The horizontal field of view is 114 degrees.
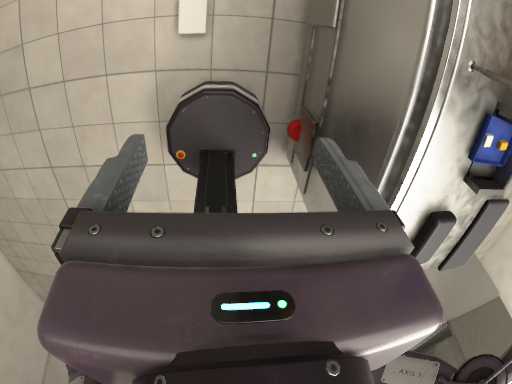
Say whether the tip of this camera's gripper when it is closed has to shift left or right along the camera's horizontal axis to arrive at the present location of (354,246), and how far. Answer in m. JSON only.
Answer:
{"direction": "right", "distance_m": 0.044}

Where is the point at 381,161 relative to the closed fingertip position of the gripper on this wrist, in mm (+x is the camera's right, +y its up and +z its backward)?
(339, 50, -446)

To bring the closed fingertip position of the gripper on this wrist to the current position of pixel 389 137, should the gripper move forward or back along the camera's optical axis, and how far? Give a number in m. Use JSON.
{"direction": "forward", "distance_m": 0.406}

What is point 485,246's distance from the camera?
2991 millimetres

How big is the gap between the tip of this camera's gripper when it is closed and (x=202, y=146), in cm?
112.0

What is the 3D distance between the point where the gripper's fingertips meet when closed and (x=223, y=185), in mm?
891

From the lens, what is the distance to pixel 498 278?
9.081 feet

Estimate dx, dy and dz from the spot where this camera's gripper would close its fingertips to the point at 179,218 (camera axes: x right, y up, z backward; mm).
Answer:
(-8, -36, 86)

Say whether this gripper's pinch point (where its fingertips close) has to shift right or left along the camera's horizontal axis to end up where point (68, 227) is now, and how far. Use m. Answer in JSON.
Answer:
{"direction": "left", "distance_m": 0.055}

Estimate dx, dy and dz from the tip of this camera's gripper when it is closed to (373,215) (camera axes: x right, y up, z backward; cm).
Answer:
(5.6, -3.7, 7.7)

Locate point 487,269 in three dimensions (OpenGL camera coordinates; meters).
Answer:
(4.031, -1.349, -3.046)

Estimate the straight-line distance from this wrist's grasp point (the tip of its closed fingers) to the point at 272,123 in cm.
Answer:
137.2

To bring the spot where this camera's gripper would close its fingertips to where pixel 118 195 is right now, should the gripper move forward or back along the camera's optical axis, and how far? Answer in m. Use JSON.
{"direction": "back", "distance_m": 0.052}

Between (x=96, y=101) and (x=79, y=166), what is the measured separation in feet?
1.690

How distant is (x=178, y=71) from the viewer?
4.008ft

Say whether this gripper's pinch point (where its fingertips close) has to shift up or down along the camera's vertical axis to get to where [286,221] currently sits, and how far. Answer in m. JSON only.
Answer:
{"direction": "down", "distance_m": 0.037}

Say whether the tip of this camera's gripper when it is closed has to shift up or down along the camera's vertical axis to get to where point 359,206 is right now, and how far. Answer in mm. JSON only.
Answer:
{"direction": "down", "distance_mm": 35}

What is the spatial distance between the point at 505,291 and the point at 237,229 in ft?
16.611

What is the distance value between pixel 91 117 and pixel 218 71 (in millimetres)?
821

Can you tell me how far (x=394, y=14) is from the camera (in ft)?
1.532
